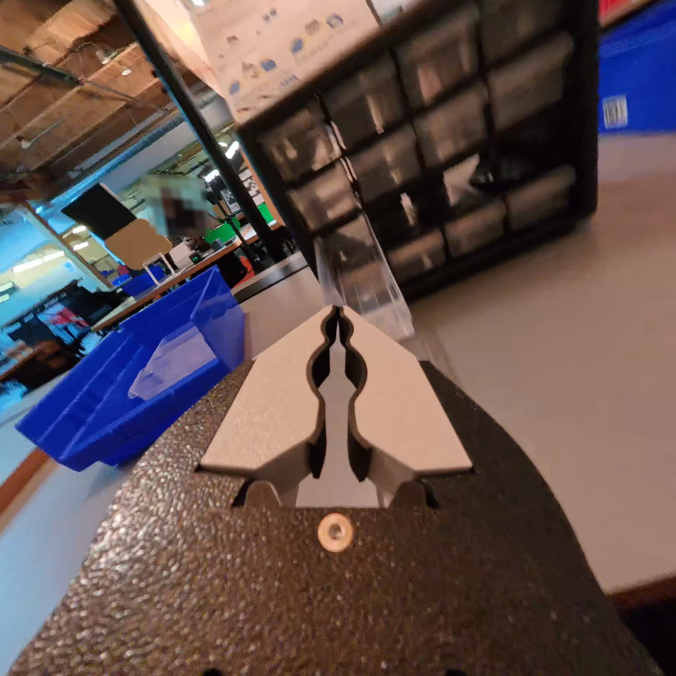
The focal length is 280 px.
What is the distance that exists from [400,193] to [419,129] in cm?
4.9

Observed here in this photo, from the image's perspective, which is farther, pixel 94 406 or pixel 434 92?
pixel 94 406

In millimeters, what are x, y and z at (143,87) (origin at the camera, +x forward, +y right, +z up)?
(4852, -3328, 4292)

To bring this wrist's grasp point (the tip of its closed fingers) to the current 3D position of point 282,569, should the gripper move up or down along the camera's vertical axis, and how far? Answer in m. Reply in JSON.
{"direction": "down", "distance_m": 0.052}

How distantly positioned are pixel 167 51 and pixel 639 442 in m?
5.58

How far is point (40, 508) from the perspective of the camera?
0.35 m

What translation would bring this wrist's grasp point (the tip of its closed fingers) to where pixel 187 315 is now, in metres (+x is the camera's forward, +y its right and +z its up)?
(0.394, -0.290, 0.029)

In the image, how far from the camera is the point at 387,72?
0.692ft

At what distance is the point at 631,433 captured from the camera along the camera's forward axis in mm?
135

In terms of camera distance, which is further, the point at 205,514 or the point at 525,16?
the point at 525,16

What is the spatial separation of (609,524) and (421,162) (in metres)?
0.27

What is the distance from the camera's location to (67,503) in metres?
0.33

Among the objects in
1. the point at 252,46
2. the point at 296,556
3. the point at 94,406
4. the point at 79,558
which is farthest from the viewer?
the point at 252,46

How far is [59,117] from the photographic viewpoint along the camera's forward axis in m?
4.64

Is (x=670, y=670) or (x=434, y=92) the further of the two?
(x=434, y=92)

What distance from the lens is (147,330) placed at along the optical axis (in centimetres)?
53.9

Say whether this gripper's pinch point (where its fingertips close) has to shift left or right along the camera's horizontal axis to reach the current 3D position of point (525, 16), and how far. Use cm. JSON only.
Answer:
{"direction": "right", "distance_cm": 13.2}

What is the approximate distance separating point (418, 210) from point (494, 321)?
0.13 metres

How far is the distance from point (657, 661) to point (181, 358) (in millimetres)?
520

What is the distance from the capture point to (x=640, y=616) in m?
0.10

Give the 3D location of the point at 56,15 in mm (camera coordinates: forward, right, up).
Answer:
(3007, -2988, 3417)

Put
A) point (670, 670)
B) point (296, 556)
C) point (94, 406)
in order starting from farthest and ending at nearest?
point (94, 406), point (670, 670), point (296, 556)

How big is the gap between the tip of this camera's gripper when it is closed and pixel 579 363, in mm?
151

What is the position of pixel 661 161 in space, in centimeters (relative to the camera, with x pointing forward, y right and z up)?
(29.8, 34.1, 18.6)

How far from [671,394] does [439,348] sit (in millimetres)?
128

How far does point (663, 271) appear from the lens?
7.64 inches

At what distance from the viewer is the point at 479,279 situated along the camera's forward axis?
287mm
